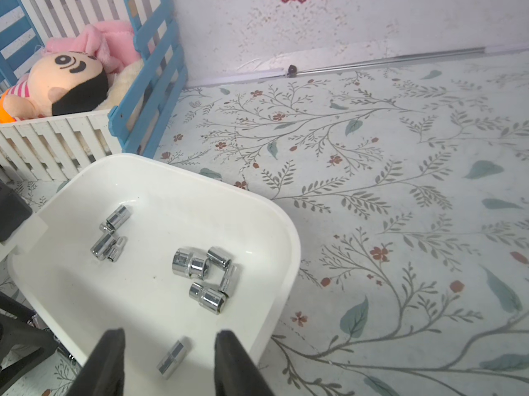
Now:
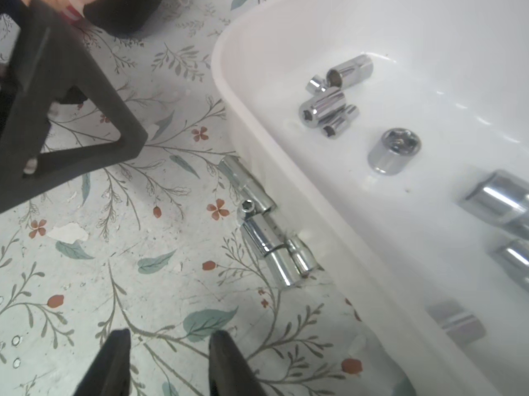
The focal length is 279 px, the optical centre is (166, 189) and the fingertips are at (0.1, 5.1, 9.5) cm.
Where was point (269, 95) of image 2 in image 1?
[70, 252]
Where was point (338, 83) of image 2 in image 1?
[112, 226]
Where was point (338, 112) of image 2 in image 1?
[111, 245]
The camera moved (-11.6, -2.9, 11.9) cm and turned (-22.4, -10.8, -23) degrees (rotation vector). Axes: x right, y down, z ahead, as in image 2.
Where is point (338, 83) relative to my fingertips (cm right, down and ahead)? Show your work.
In image 1: (112, 226)
Lens distortion: small
With the camera's turn undone = (112, 226) rotated by (22.4, 10.8, 23) degrees = (175, 104)
Shift in x = 175 - 338 = -163 px
Pixels from centre = 175 - 166 = 9 px
Depth = (focal length * move right - pixels from centre * move ahead) / shift = (279 * (-11.6) - 9 * 11.9) / (-163) = (-3236.4 - 107.1) / (-163) = -3343.5 / (-163) = 20.5 cm
Right of the camera: about 12.6 cm
Down from the camera: about -7.3 cm
From the fingertips = (right, down, depth) - fingertips = (12.6, -7.3, 20.5) - (0.1, 5.1, 9.5) = (12.5, -12.4, 11.0) cm
Between the fingers? no
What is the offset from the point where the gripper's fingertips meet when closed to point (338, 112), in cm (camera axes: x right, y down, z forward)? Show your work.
In image 1: (111, 245)
Lens distortion: small
With the camera's turn undone = (111, 245) rotated by (22.4, 10.8, 23) degrees = (168, 122)
Shift in x = 168 - 338 = -170 px
Pixels from centre = 168 - 166 = 2 px
Depth = (focal length * move right - pixels from centre * move ahead) / shift = (279 * (-11.6) - 2 * 11.9) / (-170) = (-3236.4 - 23.8) / (-170) = -3260.2 / (-170) = 19.2 cm
Right of the camera: about 11.8 cm
Down from the camera: about -5.0 cm
From the fingertips = (right, down, depth) - fingertips = (11.8, -5.0, 19.2) - (0.1, 5.1, 9.5) = (11.7, -10.1, 9.7) cm
Between the fingers? no
